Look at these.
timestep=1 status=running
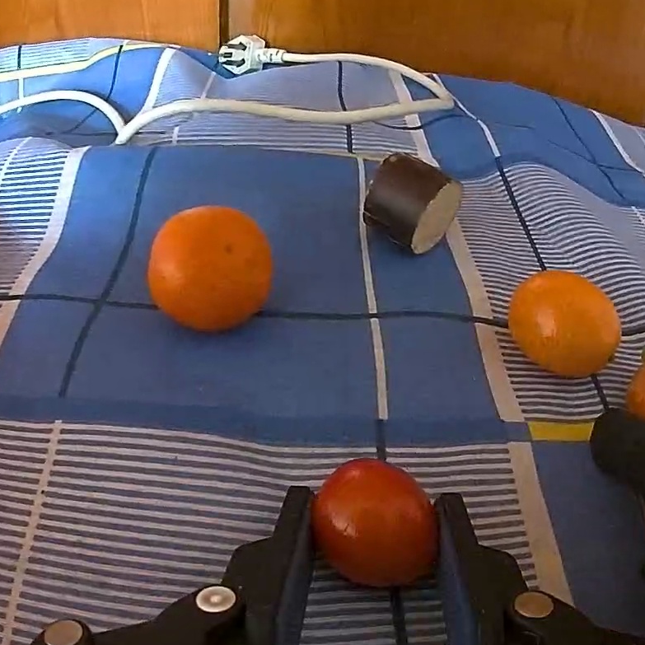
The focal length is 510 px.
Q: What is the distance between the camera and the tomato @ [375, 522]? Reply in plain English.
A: The scene depth at the tomato @ [375, 522] is 103 millimetres.
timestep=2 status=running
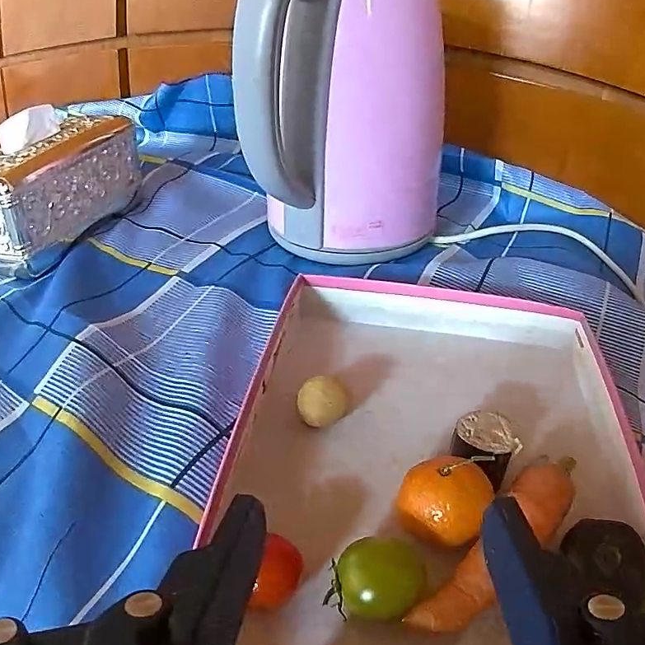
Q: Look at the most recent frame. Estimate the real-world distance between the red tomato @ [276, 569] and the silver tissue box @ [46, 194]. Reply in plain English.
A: Straight-line distance, the red tomato @ [276, 569] to the silver tissue box @ [46, 194]: 362 millimetres.
